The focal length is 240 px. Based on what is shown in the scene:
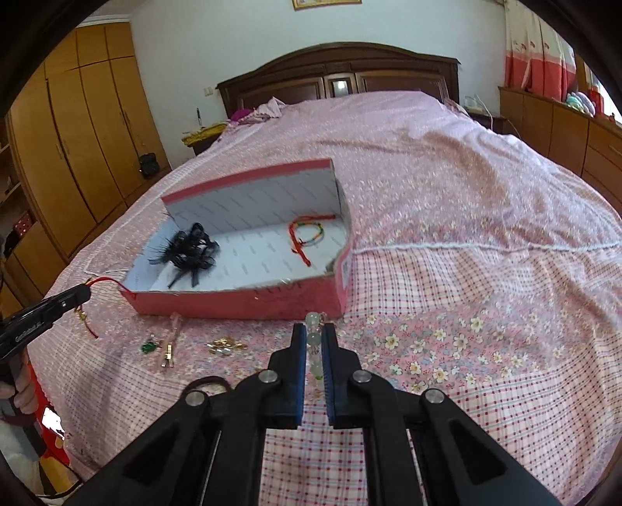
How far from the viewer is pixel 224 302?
7.76 inches

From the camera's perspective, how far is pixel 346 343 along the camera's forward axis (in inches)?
7.04

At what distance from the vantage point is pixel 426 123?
719 mm

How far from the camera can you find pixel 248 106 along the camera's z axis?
5.285 feet

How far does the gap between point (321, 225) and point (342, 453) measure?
0.256m

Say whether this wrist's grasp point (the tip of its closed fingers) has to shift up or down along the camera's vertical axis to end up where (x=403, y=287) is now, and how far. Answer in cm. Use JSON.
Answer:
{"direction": "up", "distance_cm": 2.1}

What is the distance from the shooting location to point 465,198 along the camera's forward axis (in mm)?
288

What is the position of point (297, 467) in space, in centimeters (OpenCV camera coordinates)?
(-0.9, 12.2, 11.0)

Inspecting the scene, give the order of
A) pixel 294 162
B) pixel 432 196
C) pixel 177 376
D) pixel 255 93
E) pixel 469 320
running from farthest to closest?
pixel 255 93
pixel 432 196
pixel 294 162
pixel 177 376
pixel 469 320

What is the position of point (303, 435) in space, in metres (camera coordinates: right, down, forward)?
(-0.005, 0.105, 0.125)

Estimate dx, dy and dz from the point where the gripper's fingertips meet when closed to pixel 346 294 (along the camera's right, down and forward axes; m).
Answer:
(0.030, -0.015, 0.080)

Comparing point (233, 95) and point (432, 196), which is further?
point (233, 95)

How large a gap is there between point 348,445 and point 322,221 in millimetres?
262

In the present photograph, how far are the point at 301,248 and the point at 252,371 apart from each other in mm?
150

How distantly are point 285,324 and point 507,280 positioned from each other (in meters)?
0.215

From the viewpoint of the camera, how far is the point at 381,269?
0.230 meters

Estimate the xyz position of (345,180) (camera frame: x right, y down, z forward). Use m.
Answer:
(0.061, -0.161, 0.403)

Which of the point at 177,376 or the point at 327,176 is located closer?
the point at 177,376

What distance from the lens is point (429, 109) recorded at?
3.244ft

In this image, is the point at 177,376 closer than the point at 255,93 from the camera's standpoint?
Yes

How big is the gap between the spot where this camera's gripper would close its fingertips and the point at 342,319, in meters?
0.074

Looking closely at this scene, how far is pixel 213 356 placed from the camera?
193 mm

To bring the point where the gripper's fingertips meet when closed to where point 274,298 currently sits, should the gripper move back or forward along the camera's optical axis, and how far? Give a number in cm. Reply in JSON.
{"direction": "forward", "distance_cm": 5.8}

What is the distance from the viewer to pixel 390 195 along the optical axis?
0.338 m

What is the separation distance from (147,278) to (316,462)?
312mm

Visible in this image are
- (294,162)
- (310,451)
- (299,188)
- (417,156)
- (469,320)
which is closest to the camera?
(310,451)

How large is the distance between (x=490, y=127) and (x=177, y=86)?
2.759 m
